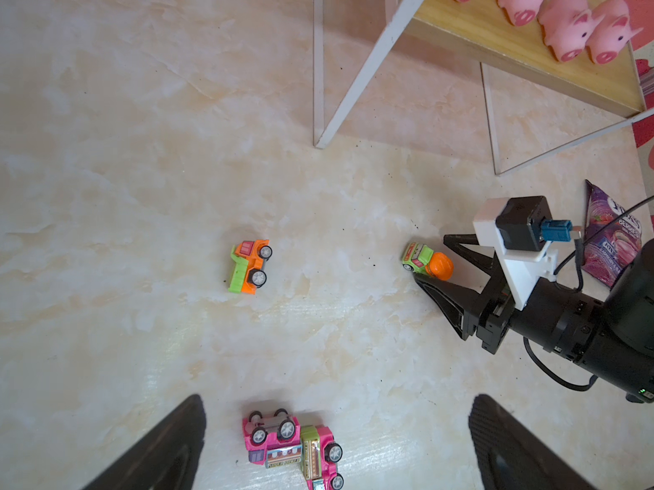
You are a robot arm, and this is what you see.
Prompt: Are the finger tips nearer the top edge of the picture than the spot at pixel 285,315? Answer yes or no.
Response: No.

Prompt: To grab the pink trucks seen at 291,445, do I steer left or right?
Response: Left, judging by the image.

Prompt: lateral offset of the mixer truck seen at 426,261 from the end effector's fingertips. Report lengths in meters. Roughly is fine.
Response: That's 0.10 m to the right.

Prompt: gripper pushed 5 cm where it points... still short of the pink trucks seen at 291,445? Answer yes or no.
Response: yes

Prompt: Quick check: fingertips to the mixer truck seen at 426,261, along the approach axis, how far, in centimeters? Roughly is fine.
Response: About 21 cm.

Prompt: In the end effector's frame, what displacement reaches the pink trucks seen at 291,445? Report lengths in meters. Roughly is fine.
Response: Move 0.04 m to the left, 0.16 m down and 0.08 m forward.

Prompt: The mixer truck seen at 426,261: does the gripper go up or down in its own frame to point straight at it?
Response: Shift down.

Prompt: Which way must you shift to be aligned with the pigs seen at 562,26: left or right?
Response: I'm going with right.

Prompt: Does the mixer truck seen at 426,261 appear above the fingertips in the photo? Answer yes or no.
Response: Yes.

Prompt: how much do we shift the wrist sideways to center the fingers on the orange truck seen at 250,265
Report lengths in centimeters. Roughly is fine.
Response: 8 cm to the left, more or less.

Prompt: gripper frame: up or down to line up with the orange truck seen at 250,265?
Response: The gripper should go down.

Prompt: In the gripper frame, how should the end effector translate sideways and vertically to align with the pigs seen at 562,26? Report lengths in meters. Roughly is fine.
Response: The alignment correction needed for the pigs seen at 562,26 in the gripper's own frame is 0.18 m to the right and 0.13 m up.

